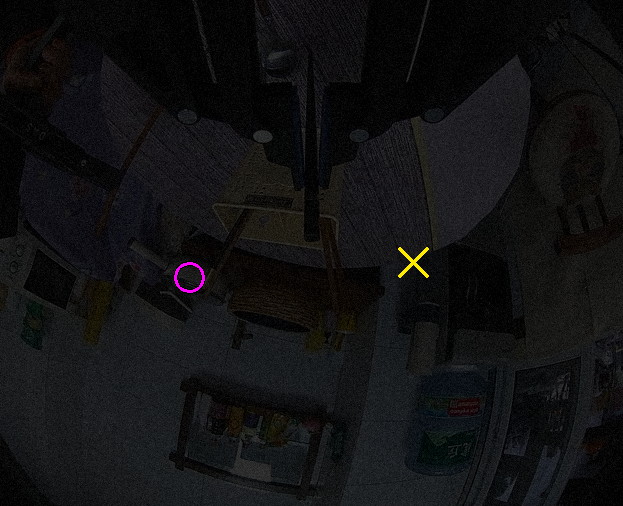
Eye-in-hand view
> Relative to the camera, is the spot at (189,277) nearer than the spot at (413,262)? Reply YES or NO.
YES
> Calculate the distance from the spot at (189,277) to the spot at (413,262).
Straight line: 932mm.
